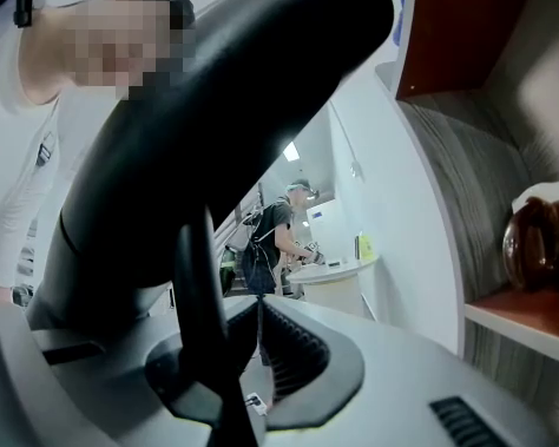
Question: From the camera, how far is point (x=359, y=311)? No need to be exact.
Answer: 0.79 metres.

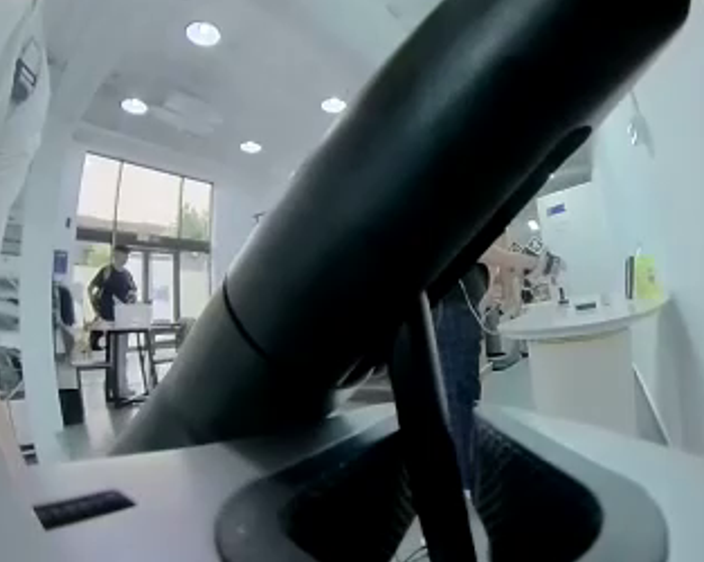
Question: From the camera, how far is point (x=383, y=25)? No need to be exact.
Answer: 1.93 metres.

